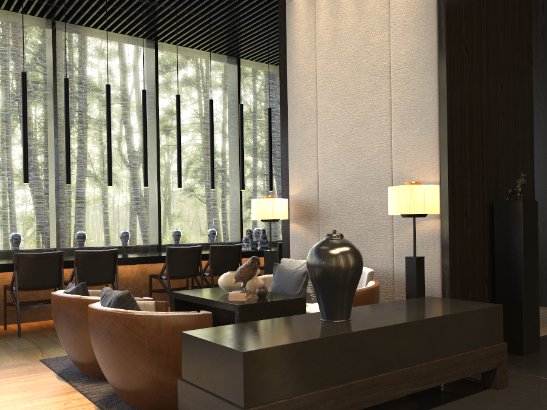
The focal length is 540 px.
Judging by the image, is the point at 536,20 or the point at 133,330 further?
the point at 536,20

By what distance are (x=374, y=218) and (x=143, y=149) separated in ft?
11.7

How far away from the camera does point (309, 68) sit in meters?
5.43

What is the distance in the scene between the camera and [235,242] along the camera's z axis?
9228 mm

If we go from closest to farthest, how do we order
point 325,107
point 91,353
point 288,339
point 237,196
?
point 288,339
point 91,353
point 325,107
point 237,196

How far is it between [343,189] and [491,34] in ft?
5.85

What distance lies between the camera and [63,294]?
12.1ft

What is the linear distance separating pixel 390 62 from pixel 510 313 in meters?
2.27

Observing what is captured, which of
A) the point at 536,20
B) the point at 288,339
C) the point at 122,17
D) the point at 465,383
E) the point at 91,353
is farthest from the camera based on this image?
the point at 122,17

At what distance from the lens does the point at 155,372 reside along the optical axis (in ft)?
9.50

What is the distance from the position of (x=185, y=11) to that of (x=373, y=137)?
3.98m

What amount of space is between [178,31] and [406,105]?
4.78m

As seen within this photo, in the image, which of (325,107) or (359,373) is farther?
(325,107)

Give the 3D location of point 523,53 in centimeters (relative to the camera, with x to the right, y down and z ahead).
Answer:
(219, -132, 474)

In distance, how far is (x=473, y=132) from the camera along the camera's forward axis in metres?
4.26

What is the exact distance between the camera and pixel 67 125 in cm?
648

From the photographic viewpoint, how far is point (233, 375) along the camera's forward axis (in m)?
2.26

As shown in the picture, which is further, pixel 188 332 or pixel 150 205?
pixel 150 205

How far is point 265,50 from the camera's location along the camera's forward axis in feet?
29.5

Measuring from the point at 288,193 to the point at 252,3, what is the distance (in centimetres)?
299

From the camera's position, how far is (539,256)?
652cm

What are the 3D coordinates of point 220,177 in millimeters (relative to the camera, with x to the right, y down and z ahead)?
(-2347, -1206, 24059)

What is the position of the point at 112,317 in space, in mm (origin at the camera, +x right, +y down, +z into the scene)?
(-873, 614, 2912)
